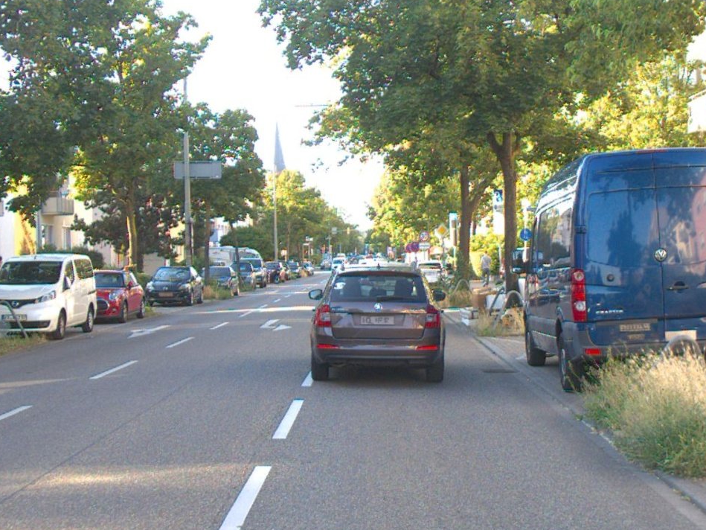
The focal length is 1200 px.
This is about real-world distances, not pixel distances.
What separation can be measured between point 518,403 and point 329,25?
52.4ft

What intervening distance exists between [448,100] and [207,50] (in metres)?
16.6

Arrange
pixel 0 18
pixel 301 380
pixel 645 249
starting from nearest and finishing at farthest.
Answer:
1. pixel 645 249
2. pixel 301 380
3. pixel 0 18

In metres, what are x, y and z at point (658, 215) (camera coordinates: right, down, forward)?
(3.35, -0.52, 13.09)

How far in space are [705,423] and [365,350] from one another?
6.14m

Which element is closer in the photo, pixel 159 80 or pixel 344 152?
pixel 159 80

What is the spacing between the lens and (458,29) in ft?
76.2

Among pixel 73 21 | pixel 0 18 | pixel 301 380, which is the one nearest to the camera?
pixel 301 380

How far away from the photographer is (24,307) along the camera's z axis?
2621cm

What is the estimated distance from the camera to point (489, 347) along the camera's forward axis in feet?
72.0

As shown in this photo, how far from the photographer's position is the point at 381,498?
25.7ft

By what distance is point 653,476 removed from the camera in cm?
878

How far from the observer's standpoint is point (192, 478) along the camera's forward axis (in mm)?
8511

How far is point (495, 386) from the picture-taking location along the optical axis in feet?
49.4

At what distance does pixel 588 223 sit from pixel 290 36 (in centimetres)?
1450

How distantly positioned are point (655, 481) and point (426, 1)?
16125mm

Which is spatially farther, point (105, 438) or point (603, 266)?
point (603, 266)

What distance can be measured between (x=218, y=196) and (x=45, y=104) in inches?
1253

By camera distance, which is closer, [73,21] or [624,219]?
[624,219]

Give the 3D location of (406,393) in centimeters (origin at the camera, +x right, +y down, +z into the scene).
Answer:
(64, 145, 1429)

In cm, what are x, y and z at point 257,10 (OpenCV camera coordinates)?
(-213, -539, 2672)

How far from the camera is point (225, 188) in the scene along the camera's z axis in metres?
54.1

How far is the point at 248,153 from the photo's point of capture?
2182 inches
